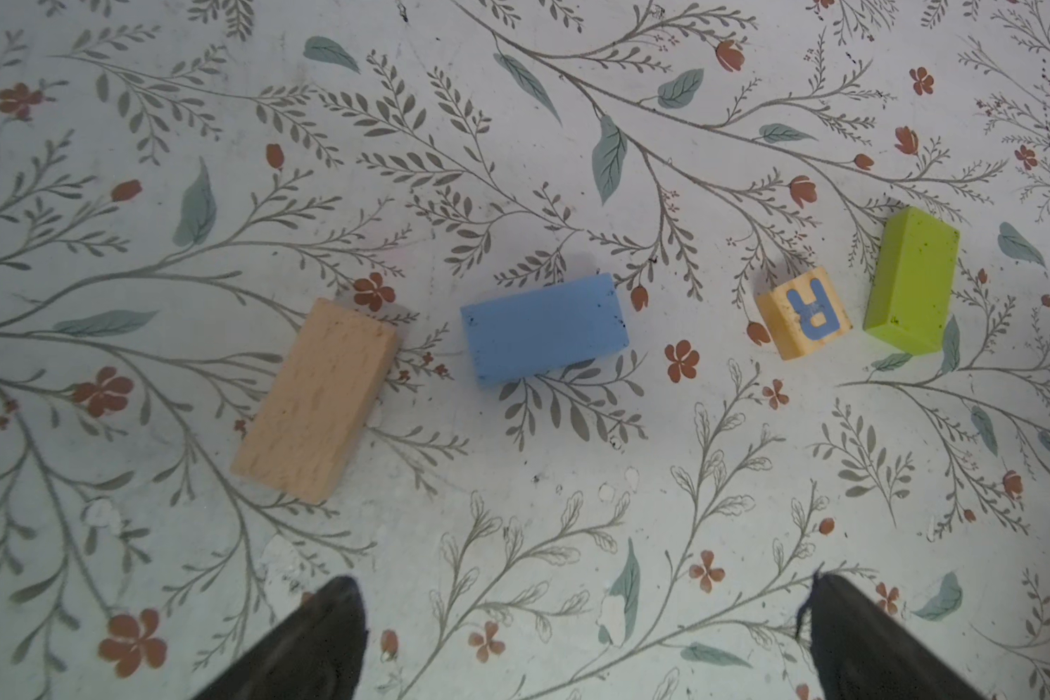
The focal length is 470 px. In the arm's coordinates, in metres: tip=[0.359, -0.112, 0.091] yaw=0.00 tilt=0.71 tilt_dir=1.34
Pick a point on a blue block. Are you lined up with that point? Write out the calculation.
Blue block: at (540, 329)
Going straight down, the gripper lands at: (542, 531)
Offset right in the picture ~ -0.004 m
Offset up in the picture ~ 0.070 m
Picture right, in the arm's axes = (cos(yaw), sin(yaw)) = (cos(0.00), sin(0.00)) = (1.000, 0.000)
Picture up, in the arm's axes = (-sin(yaw), cos(yaw)) = (0.000, 1.000)
Move = offset right * picture right + offset up * picture up = -0.004 * (1.000, 0.000) + 0.070 * (0.000, 1.000) = (-0.004, 0.070) m
Goal = tip + move = (0.359, -0.112) + (-0.004, 0.070) = (0.355, -0.042) m
Distance to move = sqrt((-0.004)**2 + 0.070**2) = 0.070 m
Lined up (within 0.02 m)? 0.070 >= 0.02, so no
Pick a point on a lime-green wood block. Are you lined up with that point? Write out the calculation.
Lime-green wood block: at (920, 247)
Going straight down, the gripper lands at: (542, 531)
Offset right in the picture ~ 0.176 m
Offset up in the picture ~ 0.115 m
Picture right, in the arm's axes = (cos(yaw), sin(yaw)) = (cos(0.00), sin(0.00)) = (1.000, 0.000)
Picture up, in the arm's axes = (-sin(yaw), cos(yaw)) = (0.000, 1.000)
Move = offset right * picture right + offset up * picture up = 0.176 * (1.000, 0.000) + 0.115 * (0.000, 1.000) = (0.176, 0.115) m
Goal = tip + move = (0.359, -0.112) + (0.176, 0.115) = (0.535, 0.003) m
Distance to move = sqrt(0.176**2 + 0.115**2) = 0.210 m
Lined up (within 0.02 m)? 0.210 >= 0.02, so no
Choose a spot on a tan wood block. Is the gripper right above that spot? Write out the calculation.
Tan wood block: at (296, 447)
Going straight down, the gripper lands at: (542, 531)
Offset right in the picture ~ -0.083 m
Offset up in the picture ~ 0.030 m
Picture right, in the arm's axes = (cos(yaw), sin(yaw)) = (cos(0.00), sin(0.00)) = (1.000, 0.000)
Picture up, in the arm's axes = (-sin(yaw), cos(yaw)) = (0.000, 1.000)
Move = offset right * picture right + offset up * picture up = -0.083 * (1.000, 0.000) + 0.030 * (0.000, 1.000) = (-0.083, 0.030) m
Goal = tip + move = (0.359, -0.112) + (-0.083, 0.030) = (0.276, -0.082) m
Distance to move = sqrt((-0.083)**2 + 0.030**2) = 0.088 m
Lined up (within 0.02 m)? 0.088 >= 0.02, so no
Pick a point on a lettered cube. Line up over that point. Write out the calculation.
Lettered cube: at (803, 312)
Going straight down, the gripper lands at: (542, 531)
Offset right in the picture ~ 0.110 m
Offset up in the picture ~ 0.082 m
Picture right, in the arm's axes = (cos(yaw), sin(yaw)) = (cos(0.00), sin(0.00)) = (1.000, 0.000)
Picture up, in the arm's axes = (-sin(yaw), cos(yaw)) = (0.000, 1.000)
Move = offset right * picture right + offset up * picture up = 0.110 * (1.000, 0.000) + 0.082 * (0.000, 1.000) = (0.110, 0.082) m
Goal = tip + move = (0.359, -0.112) + (0.110, 0.082) = (0.469, -0.030) m
Distance to move = sqrt(0.110**2 + 0.082**2) = 0.137 m
Lined up already (within 0.02 m)? 0.137 >= 0.02, so no
